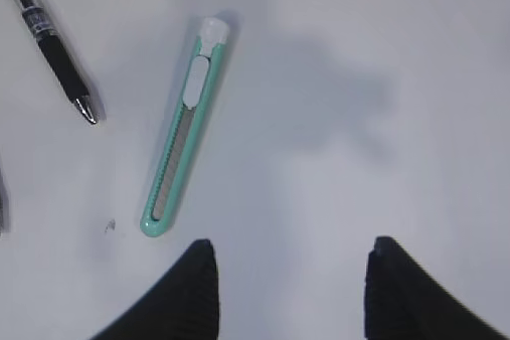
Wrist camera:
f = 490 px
open gripper how much for the green utility knife located at (173, 170) in cm? Leave out the unit. 1.7
how long is the green utility knife located at (173, 170)
I need it in cm. Leave out the unit. 12.6
Find the distance between the green utility knife located at (173, 170) and the camera. I need it in cm. Leave out the unit. 27.8
